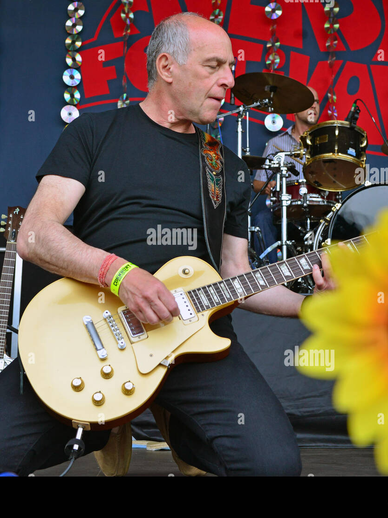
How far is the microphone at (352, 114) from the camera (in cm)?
378.9
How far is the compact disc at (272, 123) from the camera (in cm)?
481.2
